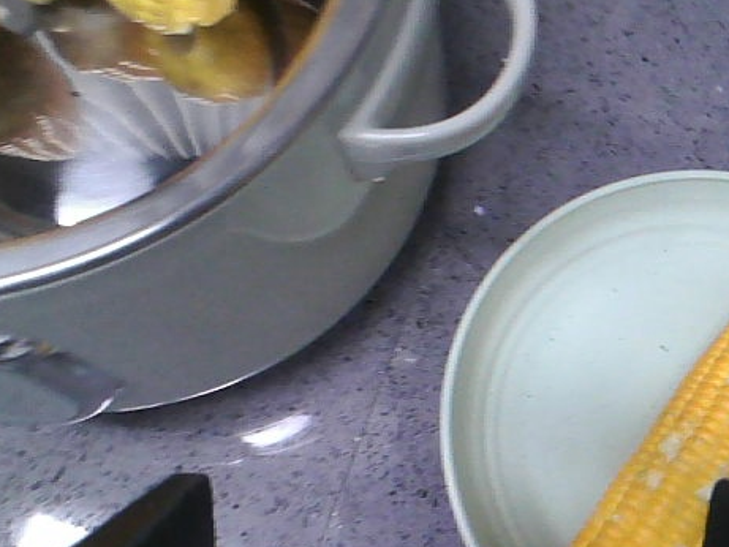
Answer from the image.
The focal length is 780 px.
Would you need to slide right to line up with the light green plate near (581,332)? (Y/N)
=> Y.
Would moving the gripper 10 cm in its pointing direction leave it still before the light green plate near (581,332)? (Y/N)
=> Y.
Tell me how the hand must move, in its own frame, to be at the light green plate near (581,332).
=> 4.6 cm right, 3.6 cm down, 18.1 cm forward.
